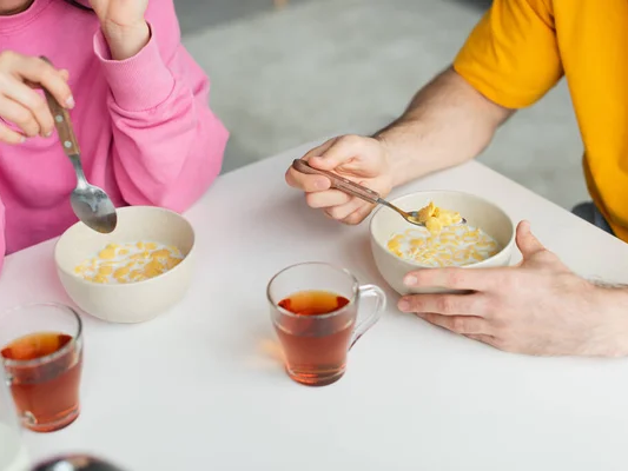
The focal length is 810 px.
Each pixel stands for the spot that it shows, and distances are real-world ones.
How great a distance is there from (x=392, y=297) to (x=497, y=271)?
5.5 inches

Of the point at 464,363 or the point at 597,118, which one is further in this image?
the point at 597,118

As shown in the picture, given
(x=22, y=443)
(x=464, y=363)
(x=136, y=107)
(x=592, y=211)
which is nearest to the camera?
(x=22, y=443)

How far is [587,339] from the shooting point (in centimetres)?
92

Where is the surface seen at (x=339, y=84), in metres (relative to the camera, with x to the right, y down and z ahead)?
(0.11, -0.61, 3.27)

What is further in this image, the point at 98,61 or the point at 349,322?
the point at 98,61

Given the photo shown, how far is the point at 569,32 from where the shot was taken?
4.16 ft

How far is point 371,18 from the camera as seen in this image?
3.82 m

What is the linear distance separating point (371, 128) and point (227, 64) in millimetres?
2156

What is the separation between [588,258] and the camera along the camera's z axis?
42.0 inches

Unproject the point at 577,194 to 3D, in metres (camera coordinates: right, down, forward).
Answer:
(0.84, -0.13, 2.59)

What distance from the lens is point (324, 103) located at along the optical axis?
10.3 ft

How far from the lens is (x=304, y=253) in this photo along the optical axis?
110cm

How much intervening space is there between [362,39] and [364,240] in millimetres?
2652

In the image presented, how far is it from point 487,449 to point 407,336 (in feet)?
0.60

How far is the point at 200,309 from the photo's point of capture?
1.01 metres

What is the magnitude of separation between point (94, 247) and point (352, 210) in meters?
0.36

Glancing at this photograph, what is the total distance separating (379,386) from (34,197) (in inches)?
29.0

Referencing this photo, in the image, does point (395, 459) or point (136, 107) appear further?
point (136, 107)

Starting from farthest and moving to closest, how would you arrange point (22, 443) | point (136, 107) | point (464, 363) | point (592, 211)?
point (592, 211)
point (136, 107)
point (464, 363)
point (22, 443)

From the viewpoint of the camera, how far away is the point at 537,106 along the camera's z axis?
3.06m

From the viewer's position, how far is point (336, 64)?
3425mm

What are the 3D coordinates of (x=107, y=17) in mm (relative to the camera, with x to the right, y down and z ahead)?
(-284, -301, 1106)
